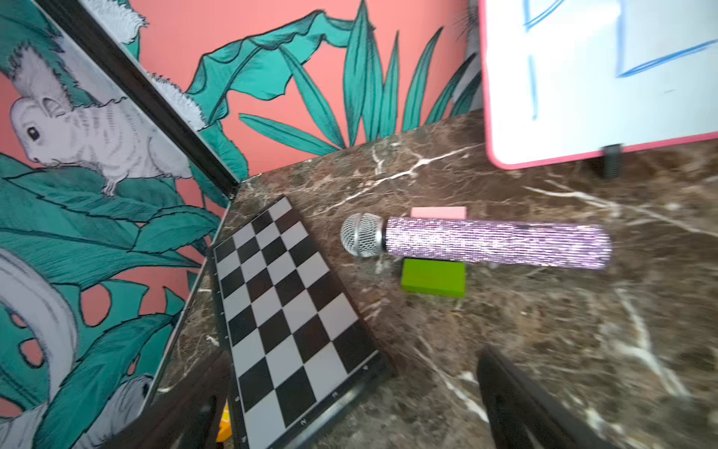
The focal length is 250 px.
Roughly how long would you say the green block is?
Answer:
2.4 inches
